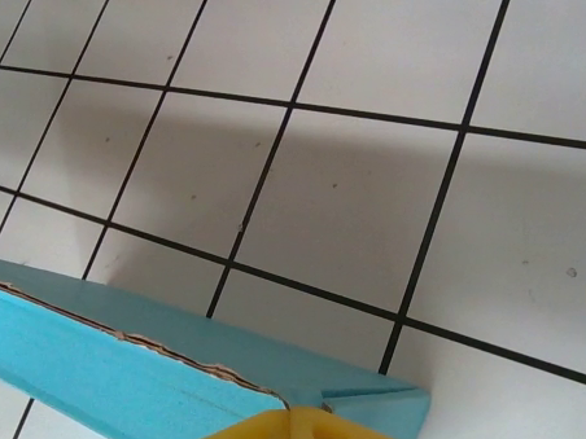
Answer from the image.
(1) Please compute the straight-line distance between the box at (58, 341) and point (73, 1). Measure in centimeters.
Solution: 39.1 centimeters.
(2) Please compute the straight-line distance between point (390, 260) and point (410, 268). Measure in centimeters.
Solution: 1.0 centimeters.
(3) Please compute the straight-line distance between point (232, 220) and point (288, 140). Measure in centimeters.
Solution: 5.6 centimeters.
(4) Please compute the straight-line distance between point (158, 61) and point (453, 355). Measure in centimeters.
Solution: 27.6 centimeters.
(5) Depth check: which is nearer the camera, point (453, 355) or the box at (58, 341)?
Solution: The box at (58, 341).
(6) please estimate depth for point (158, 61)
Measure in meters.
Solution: 0.364 meters.
